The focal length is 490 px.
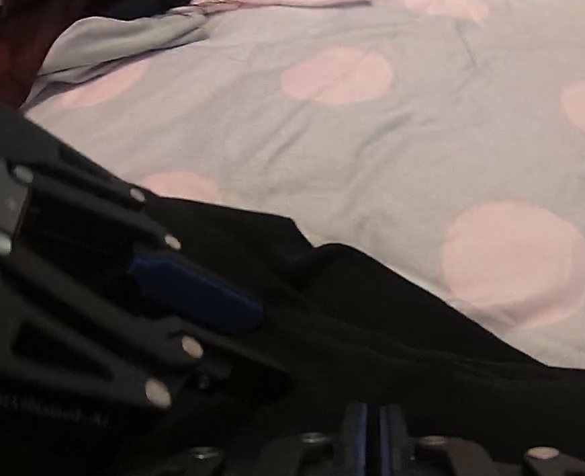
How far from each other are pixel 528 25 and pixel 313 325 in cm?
31.4

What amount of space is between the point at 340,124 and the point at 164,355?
185 mm

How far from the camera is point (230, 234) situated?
0.214 metres

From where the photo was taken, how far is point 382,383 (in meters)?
0.157

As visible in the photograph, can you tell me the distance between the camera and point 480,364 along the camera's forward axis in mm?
157

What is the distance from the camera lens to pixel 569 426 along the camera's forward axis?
13.3cm

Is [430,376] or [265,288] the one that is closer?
[430,376]

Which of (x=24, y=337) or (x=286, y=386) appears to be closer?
(x=24, y=337)

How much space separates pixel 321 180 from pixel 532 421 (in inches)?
6.19

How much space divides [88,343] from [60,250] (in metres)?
0.061

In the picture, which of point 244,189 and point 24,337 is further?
point 244,189

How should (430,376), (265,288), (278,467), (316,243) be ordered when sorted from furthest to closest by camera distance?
(316,243) > (265,288) > (430,376) > (278,467)

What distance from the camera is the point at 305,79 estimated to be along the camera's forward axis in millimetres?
315

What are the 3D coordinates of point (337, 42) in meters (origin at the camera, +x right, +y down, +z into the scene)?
(0.028, -0.140, 0.341)

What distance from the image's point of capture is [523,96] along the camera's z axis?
0.925 feet

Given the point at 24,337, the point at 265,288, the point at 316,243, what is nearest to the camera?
the point at 24,337

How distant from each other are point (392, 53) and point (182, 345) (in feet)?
0.843

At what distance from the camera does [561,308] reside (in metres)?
0.188

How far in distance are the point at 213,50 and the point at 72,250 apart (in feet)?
0.780

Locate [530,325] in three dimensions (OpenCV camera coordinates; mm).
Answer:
(96, 35, 185)

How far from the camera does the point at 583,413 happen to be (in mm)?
134

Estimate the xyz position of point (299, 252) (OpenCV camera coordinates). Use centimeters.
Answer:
(0.3, 0.6, 20.4)

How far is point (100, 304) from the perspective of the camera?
131 millimetres
